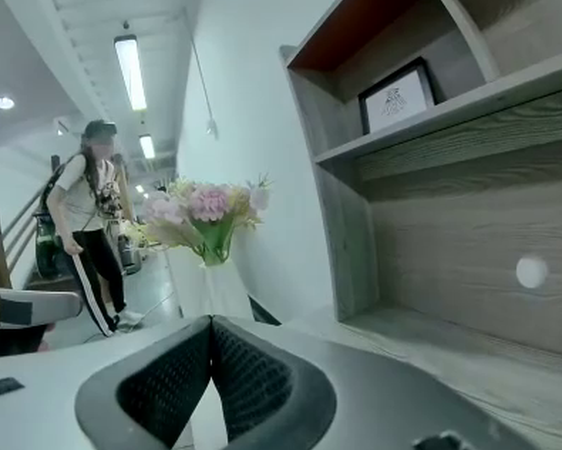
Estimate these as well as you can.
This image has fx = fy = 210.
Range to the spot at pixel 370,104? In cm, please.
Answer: around 40.6 cm
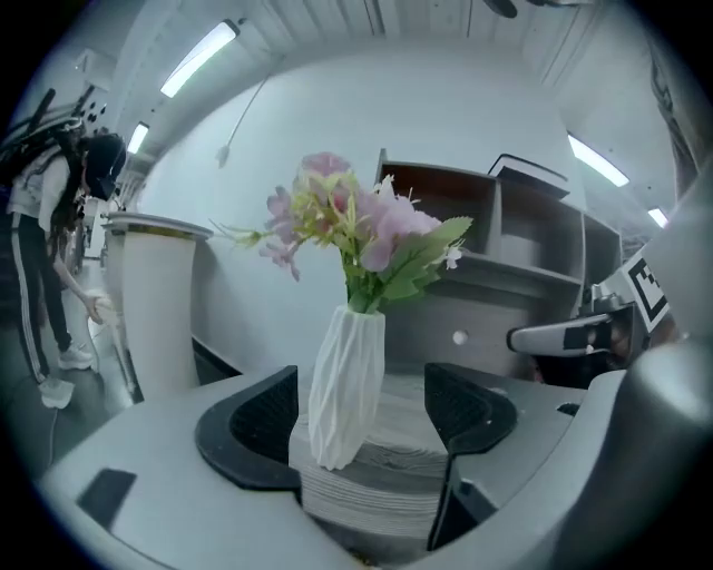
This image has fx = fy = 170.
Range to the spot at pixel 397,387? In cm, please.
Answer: around 36.9 cm
